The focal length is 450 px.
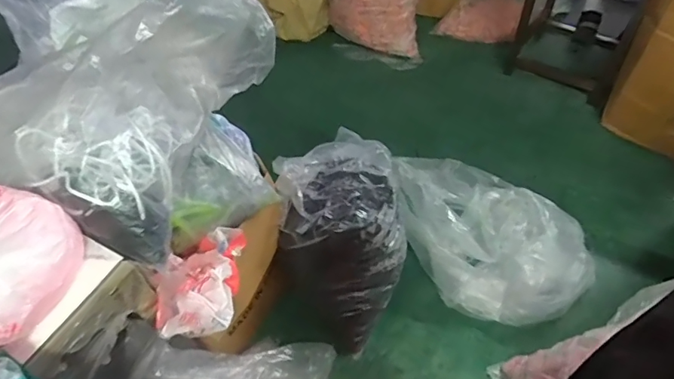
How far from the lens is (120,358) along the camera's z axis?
3.235 feet

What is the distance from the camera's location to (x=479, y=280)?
1.266m

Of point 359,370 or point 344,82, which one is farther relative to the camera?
point 344,82

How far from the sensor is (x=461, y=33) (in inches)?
86.49

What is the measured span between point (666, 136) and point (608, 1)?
83.5cm

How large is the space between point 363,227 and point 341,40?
135.6 cm

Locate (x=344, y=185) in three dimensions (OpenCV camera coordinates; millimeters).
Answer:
(20, -11, 1160)

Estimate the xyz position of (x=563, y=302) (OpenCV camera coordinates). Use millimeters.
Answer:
(610, 304, 1222)

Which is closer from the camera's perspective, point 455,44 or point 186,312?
point 186,312

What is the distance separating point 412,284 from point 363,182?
409mm

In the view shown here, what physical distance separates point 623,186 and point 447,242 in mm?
776

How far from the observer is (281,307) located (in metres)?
1.221

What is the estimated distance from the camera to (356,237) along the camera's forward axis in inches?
43.31

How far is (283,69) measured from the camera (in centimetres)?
205.5

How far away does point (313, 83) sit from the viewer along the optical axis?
2.044 m

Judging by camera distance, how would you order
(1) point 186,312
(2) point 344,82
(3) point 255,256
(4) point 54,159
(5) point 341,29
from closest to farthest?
(4) point 54,159 < (1) point 186,312 < (3) point 255,256 < (2) point 344,82 < (5) point 341,29

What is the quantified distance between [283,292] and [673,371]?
1142 mm

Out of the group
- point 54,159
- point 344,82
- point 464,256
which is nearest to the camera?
point 54,159

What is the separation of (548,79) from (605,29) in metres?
0.359

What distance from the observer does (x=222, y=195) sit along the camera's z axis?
0.900 meters

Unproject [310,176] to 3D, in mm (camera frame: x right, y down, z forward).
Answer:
(-70, -35, 1220)

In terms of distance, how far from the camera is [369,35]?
216.5 cm

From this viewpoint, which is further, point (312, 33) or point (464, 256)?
point (312, 33)
